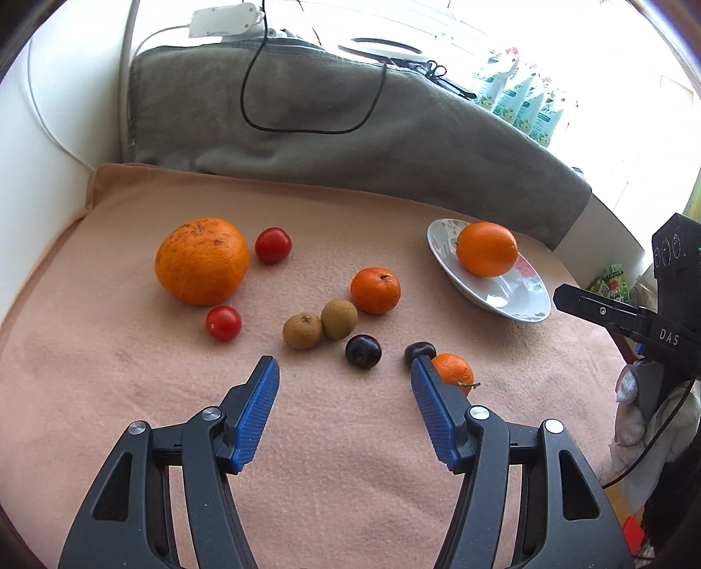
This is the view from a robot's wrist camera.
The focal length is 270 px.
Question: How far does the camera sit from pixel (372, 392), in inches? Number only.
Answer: 7

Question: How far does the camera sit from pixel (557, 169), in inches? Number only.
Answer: 13

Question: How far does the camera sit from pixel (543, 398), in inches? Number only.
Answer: 7

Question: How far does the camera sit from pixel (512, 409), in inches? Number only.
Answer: 7

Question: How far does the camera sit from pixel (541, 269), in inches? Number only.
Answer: 15

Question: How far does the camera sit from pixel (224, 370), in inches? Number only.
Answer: 6

